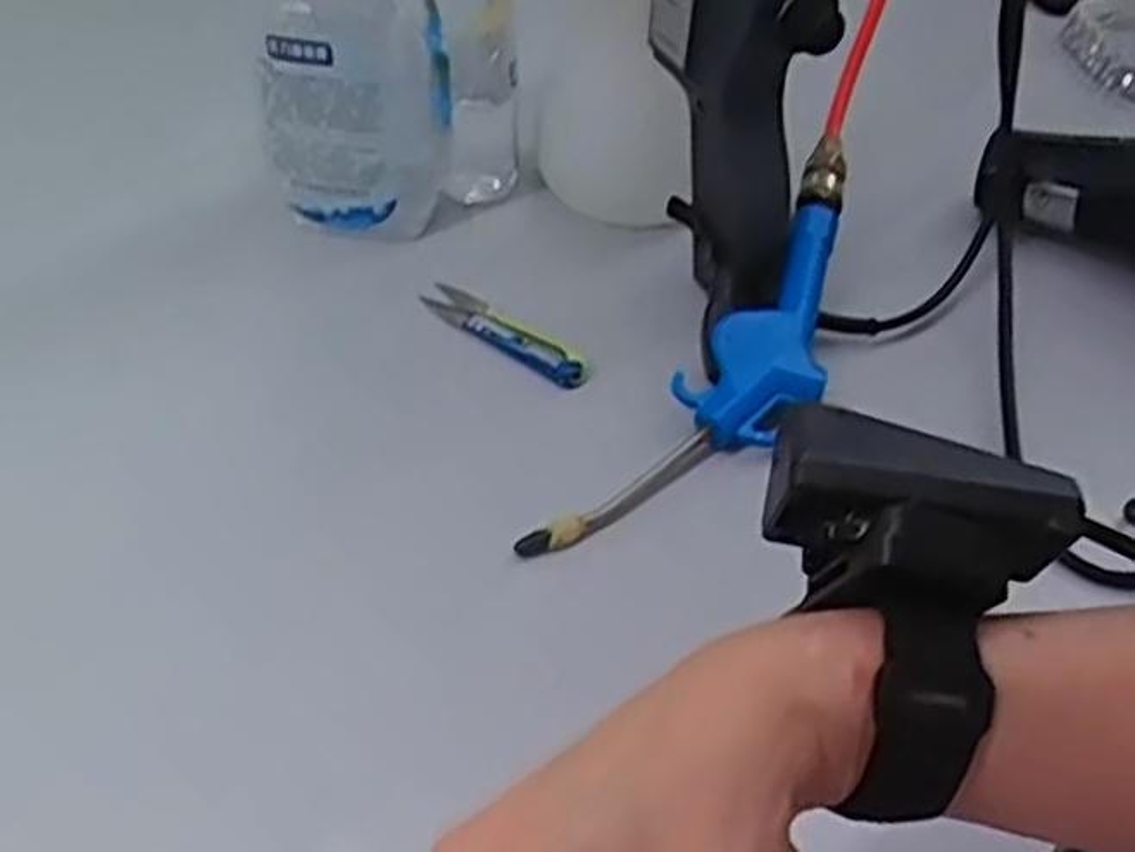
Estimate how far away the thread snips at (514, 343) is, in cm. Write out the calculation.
Edge pixels: (426, 295), (582, 385)
Real size ≈ 8.9 cm
Size in the image = √((582 - 426)² + (385 - 295)²) = 180 px
Focal length ≈ 1160 px
Depth = focal length · real size / size in the image = 1160 · 8.9 / 180 = 57.4 cm
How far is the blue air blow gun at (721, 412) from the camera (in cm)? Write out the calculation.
Edge pixels: (842, 143), (528, 558)
Real size ≈ 24.0 cm
Size in the image = √((842 - 528)² + (558 - 143)²) = 520 px
Depth = focal length · real size / size in the image = 1160 · 24.0 / 520 = 53.5 cm
